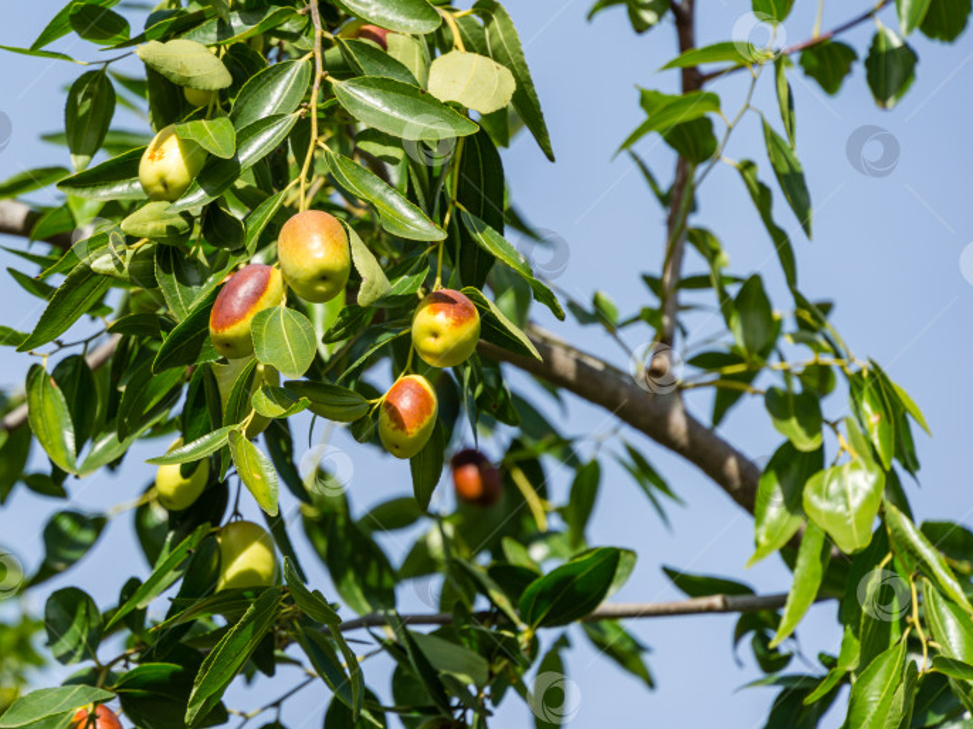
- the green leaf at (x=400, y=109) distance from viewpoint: 556 mm.
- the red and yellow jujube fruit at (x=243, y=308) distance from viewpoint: 527 mm.
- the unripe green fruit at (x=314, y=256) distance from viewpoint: 518 mm.
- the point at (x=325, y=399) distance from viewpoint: 531 mm.
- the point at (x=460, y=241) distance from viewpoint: 596 mm.
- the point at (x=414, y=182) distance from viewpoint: 597 mm.
